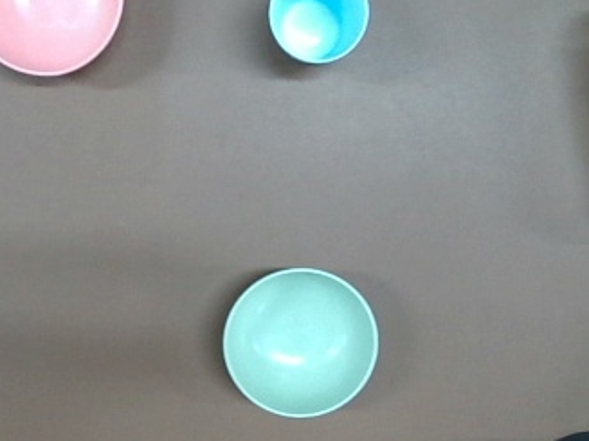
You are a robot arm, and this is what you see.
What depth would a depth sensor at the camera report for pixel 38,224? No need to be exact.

63 centimetres

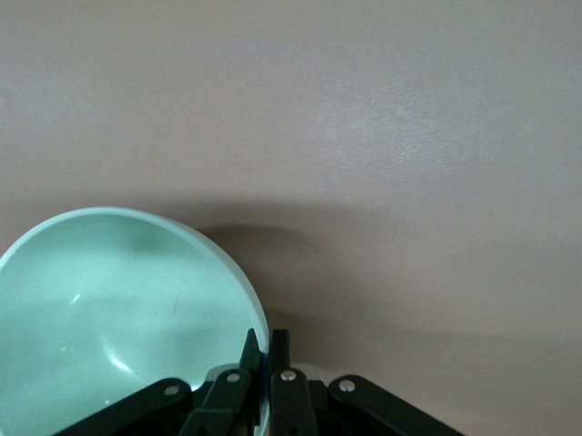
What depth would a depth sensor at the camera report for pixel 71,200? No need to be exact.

20 centimetres

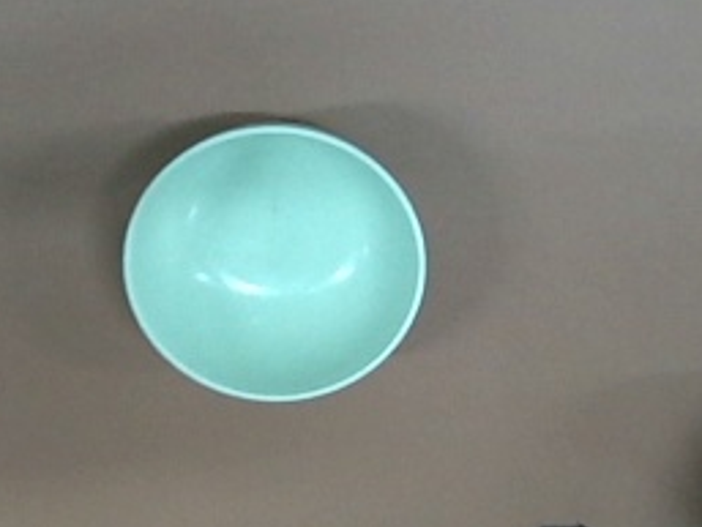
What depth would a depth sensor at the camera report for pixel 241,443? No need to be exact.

57 centimetres

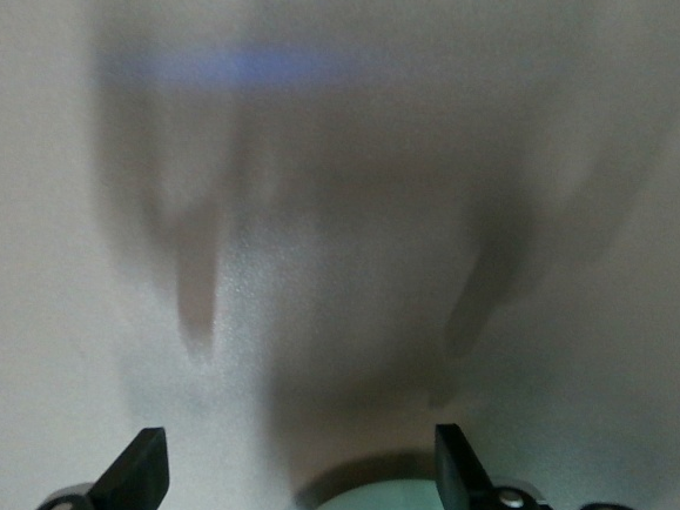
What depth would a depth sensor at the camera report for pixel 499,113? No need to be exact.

12 centimetres

